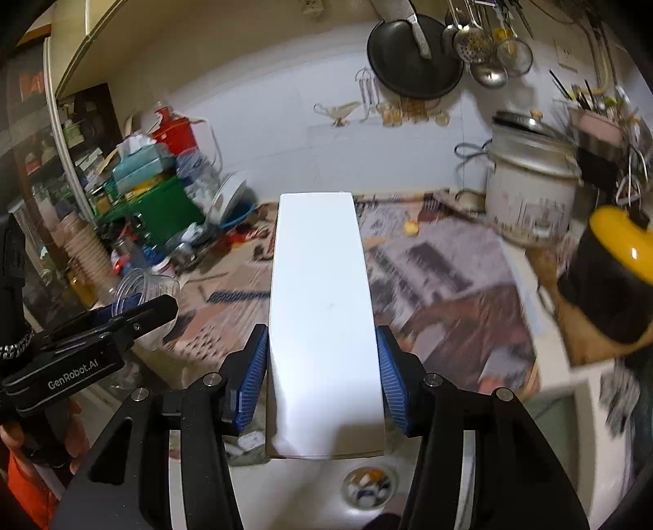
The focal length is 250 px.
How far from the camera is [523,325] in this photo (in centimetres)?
31.1

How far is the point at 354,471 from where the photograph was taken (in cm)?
72.3

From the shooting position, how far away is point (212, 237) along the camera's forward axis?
0.678 meters

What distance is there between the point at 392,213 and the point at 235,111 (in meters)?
0.591

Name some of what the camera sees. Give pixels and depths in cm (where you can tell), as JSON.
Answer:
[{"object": "rice cooker", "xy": [531, 192]}, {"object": "long white carton", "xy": [323, 310], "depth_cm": 11.8}, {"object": "yellow lid", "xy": [622, 239]}]

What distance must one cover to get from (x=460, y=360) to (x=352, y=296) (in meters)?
0.290

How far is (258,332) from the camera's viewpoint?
10.8cm

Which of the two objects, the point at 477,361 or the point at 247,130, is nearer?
the point at 477,361

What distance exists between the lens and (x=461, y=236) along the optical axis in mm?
537

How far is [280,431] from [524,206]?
573 millimetres

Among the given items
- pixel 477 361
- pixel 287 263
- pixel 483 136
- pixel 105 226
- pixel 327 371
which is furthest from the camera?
pixel 105 226

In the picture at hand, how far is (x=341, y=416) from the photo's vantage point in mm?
93

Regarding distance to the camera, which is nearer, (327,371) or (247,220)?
(327,371)

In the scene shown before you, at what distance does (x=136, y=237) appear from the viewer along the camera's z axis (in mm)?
609

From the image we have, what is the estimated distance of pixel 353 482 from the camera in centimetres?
69.1

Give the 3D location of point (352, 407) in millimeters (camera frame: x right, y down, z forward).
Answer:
(14, 59, 95)

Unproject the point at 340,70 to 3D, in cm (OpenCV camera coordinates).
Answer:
(5.6, -53.2, 51.4)

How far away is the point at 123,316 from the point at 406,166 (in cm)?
72.6
